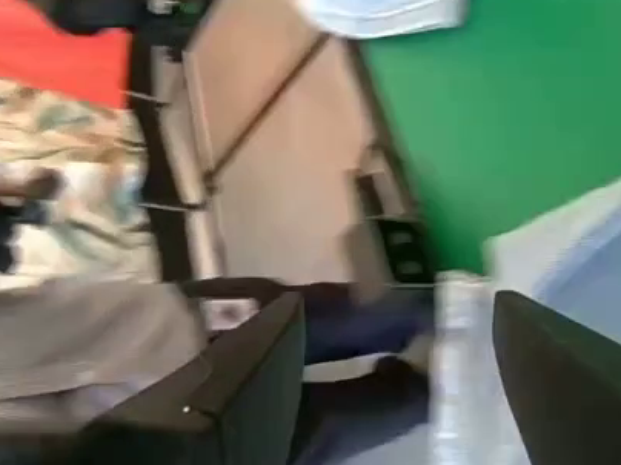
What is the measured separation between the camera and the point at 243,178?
221.6cm

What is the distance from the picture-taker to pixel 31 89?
2.499 m

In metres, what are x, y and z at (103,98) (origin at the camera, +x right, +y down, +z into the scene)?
(-1.077, -0.703, 2.687)

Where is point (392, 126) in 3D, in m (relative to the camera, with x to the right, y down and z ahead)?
(0.057, -0.073, 0.334)

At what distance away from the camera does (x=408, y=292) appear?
0.257 metres

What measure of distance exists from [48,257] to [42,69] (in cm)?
114.2

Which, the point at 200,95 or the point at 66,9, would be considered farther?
the point at 200,95

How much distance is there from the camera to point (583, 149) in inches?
8.79

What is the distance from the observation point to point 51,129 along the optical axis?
237.0 centimetres

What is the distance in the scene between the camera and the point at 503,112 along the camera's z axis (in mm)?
263

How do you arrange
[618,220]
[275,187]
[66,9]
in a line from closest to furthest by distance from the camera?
[618,220] < [66,9] < [275,187]

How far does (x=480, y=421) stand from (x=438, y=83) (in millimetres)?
199

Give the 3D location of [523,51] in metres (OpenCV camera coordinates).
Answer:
(0.115, -0.098, 0.256)

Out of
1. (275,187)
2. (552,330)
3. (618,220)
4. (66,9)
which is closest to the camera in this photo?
(552,330)

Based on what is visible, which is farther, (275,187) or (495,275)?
(275,187)

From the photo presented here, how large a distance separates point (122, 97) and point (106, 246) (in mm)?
1057

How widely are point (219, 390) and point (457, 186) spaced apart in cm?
24.6

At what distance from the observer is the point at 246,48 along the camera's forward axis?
2311mm

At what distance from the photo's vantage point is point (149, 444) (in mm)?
37

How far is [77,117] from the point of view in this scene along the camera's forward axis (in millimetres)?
2527

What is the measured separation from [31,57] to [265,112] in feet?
4.332

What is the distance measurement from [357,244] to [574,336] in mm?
202

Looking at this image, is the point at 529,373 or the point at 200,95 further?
the point at 200,95
